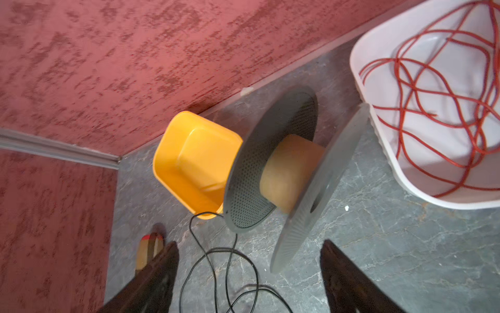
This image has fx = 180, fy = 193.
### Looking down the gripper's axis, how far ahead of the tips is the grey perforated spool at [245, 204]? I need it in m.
~0.098 m

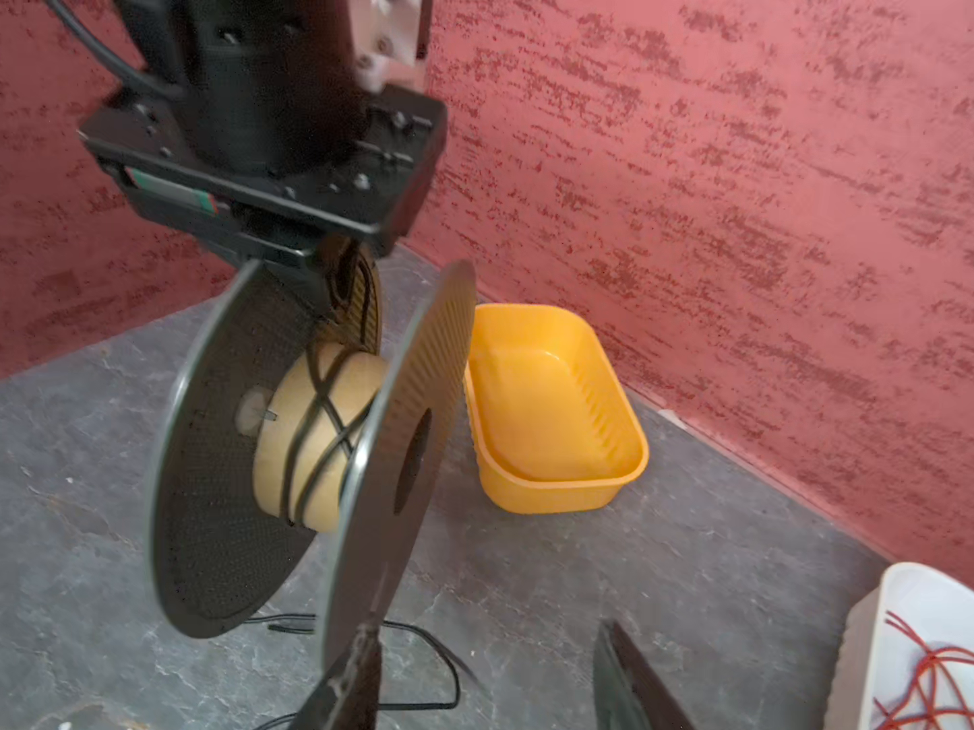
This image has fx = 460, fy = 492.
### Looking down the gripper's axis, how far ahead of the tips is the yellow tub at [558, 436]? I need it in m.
~0.367 m

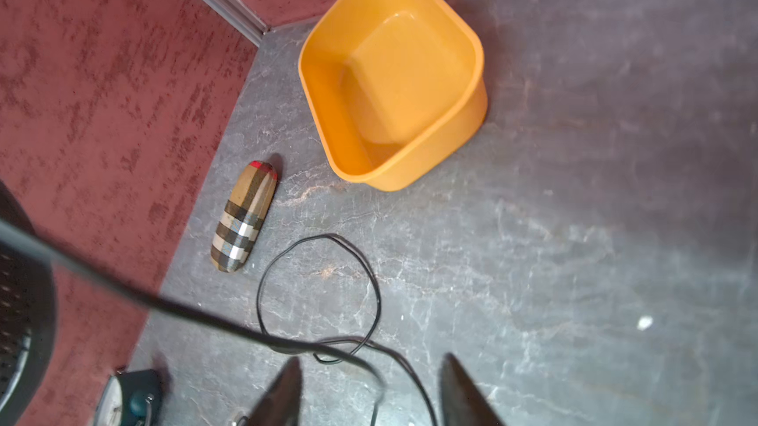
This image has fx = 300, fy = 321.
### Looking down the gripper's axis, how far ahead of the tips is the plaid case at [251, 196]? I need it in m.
~0.324 m

